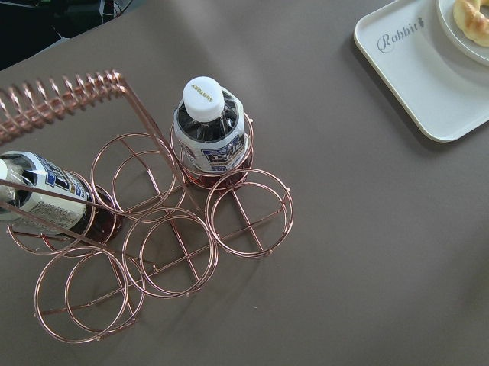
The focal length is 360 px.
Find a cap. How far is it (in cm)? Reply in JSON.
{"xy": [202, 91], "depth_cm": 26.5}
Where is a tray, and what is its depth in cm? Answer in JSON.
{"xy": [438, 83], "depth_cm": 50.3}
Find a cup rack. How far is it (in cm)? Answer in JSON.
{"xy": [170, 207], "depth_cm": 43.3}
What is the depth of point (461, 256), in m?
0.445
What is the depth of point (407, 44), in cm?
51.9
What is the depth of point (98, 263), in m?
0.447
